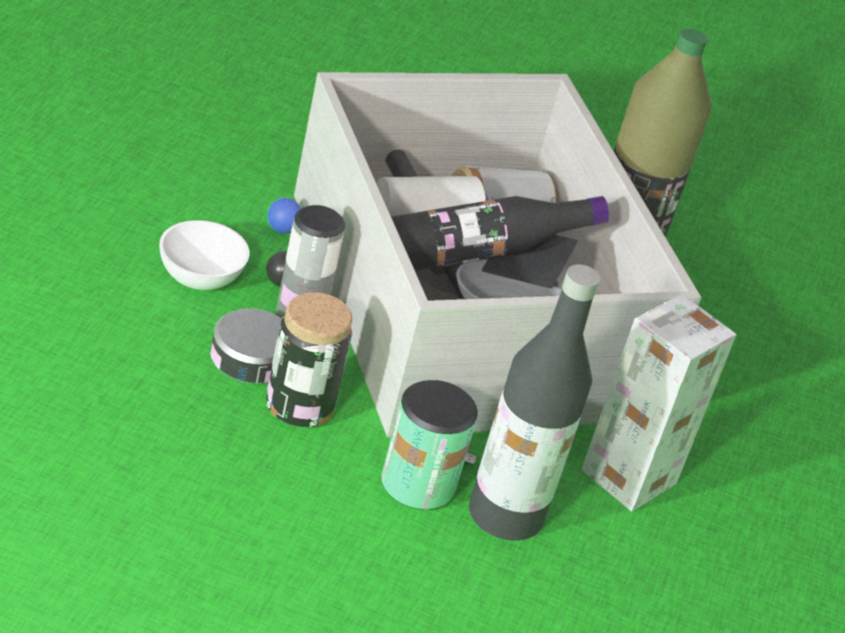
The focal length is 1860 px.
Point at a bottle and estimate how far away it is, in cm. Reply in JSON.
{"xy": [536, 418], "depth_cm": 169.5}
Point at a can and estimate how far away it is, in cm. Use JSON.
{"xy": [246, 344], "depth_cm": 188.4}
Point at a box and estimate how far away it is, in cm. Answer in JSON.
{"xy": [657, 400], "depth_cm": 178.1}
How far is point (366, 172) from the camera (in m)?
1.921
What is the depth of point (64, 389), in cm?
183.3
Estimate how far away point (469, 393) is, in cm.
186.5
